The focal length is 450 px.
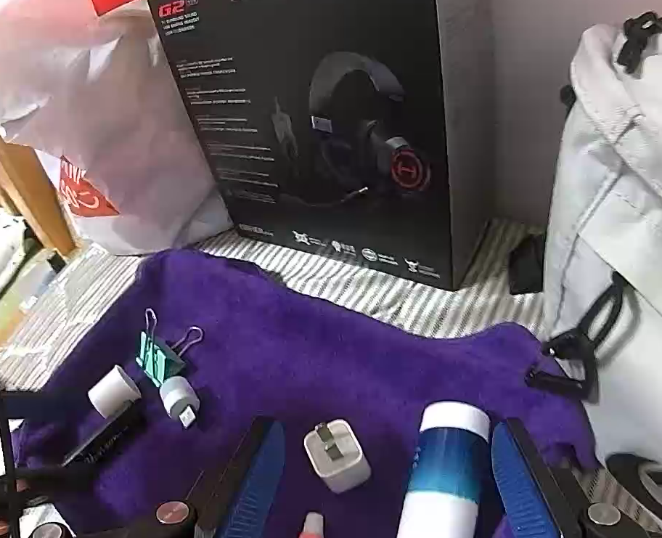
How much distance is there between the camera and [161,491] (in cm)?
24.4

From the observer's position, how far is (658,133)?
109 mm

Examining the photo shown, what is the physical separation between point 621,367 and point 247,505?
14.5 centimetres

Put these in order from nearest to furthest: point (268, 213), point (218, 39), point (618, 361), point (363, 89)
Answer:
point (618, 361), point (363, 89), point (218, 39), point (268, 213)

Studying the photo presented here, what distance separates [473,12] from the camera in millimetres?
214

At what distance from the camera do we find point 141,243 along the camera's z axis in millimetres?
406

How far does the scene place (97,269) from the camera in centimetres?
44.9

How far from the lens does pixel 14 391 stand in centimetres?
20.6

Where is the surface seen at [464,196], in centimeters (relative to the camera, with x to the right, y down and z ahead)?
(8.5, -4.8, 27.6)

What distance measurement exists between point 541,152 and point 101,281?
0.430 m

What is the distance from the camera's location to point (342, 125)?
258 millimetres

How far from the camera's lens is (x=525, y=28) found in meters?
0.242

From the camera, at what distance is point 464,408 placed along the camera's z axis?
0.675ft

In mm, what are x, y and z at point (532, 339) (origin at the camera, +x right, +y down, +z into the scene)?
(107, 36, 218)

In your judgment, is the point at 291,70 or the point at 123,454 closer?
the point at 291,70

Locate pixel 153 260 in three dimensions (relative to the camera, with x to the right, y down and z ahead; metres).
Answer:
(-0.152, -0.010, 0.361)

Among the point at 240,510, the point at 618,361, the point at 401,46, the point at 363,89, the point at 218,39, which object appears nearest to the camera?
the point at 240,510

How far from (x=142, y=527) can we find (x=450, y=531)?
14.6 centimetres

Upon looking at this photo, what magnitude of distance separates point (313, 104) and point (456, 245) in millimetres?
128

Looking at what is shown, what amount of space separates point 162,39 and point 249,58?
0.272ft

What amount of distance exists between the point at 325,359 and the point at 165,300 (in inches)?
6.13

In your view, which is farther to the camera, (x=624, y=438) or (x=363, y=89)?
(x=363, y=89)

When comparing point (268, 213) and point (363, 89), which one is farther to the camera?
point (268, 213)
